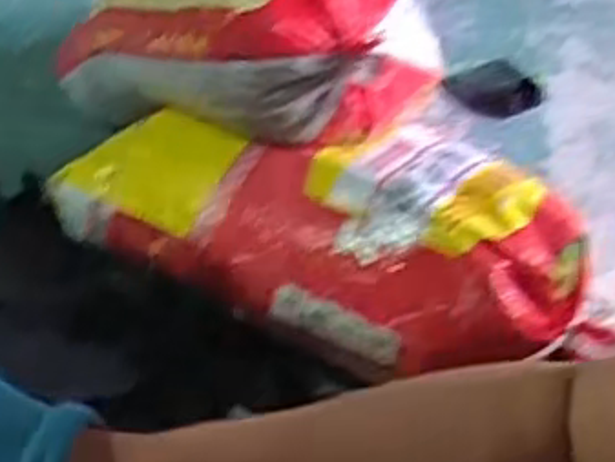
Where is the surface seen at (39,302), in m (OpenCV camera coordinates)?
(-0.270, 0.072, 1.070)

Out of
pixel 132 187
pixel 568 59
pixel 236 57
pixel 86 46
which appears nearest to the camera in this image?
pixel 236 57

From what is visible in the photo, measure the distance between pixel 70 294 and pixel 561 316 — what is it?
490 mm

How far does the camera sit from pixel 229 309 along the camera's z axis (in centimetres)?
107.1

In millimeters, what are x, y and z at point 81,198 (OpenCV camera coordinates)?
(-250, -36, 1172)

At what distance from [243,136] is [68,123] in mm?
391

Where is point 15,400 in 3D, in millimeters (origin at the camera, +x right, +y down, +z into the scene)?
(-112, 65, 408)

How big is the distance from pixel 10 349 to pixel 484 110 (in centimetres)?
70.1

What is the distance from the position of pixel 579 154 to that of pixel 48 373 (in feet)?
2.48

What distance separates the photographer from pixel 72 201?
1.18 m

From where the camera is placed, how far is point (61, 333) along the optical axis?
3.499ft

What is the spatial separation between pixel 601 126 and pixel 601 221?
0.25m

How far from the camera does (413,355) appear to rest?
0.99m

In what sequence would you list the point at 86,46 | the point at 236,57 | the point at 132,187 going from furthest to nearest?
the point at 86,46 > the point at 132,187 > the point at 236,57

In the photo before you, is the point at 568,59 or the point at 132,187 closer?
the point at 132,187

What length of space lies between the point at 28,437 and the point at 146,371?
0.66 meters

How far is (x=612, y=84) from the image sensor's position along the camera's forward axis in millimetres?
1522

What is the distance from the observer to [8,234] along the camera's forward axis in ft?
3.88

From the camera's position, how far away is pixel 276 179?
3.537 ft

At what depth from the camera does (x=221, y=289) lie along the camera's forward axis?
42.17 inches

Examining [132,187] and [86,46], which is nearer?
[132,187]

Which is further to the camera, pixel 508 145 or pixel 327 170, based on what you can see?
pixel 508 145

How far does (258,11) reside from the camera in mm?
1016
